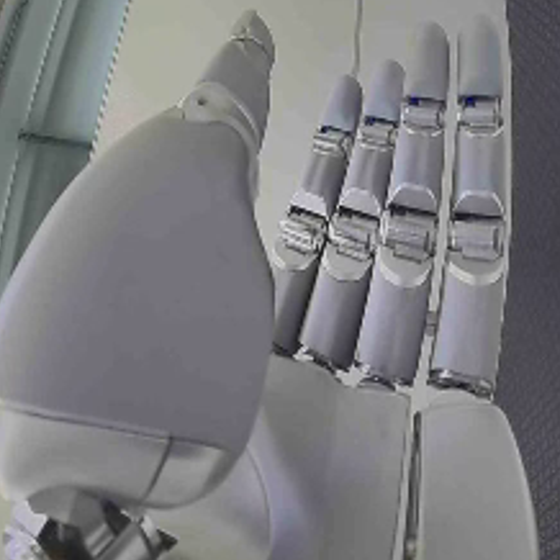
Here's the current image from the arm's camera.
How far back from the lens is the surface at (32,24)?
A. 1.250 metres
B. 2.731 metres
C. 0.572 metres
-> A. 1.250 metres
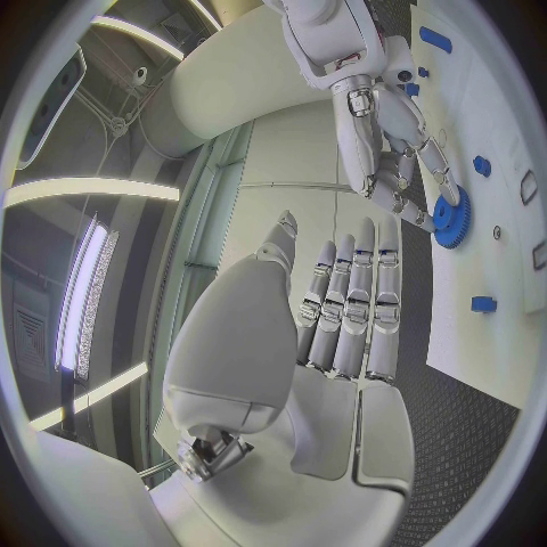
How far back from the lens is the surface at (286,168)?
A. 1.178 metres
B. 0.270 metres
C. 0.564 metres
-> A. 1.178 metres
